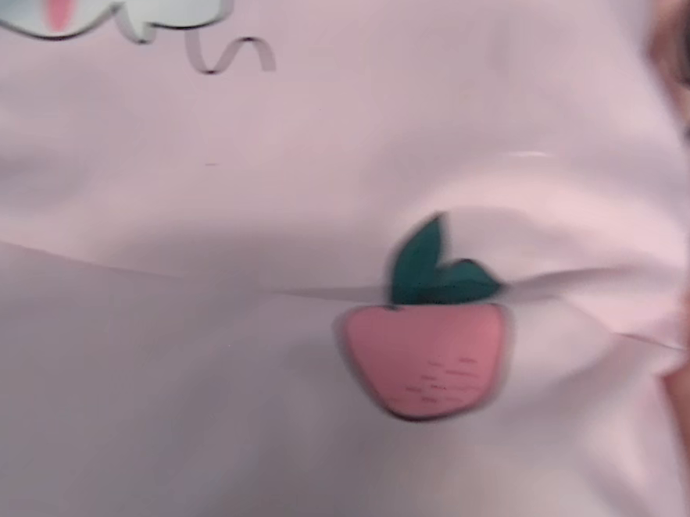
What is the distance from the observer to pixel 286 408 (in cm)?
14.6

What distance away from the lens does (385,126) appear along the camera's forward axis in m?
0.174

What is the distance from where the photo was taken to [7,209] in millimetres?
178

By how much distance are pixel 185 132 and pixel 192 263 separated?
4.3 centimetres

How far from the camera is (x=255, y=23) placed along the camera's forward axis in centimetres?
18.4

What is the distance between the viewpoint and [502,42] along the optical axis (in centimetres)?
17.8

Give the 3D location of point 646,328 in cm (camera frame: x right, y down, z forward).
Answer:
(10.1, 2.2, 17.5)

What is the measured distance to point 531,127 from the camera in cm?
17.6

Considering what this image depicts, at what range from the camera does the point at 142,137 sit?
182 mm

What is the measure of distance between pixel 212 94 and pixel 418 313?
100 mm

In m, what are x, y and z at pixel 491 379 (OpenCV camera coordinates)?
(0.042, 0.033, 0.151)

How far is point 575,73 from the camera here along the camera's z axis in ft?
0.607

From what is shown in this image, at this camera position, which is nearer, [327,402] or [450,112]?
[327,402]

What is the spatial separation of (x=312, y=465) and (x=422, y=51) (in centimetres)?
12.6

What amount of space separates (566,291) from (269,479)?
10.5 cm

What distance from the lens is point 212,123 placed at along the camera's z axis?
0.594 feet

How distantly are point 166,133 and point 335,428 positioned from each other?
109 millimetres

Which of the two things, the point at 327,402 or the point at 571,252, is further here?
the point at 571,252

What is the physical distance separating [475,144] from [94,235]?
0.426 ft

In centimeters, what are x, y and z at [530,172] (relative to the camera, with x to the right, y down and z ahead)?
(6.2, -2.6, 17.4)

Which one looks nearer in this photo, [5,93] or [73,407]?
[73,407]
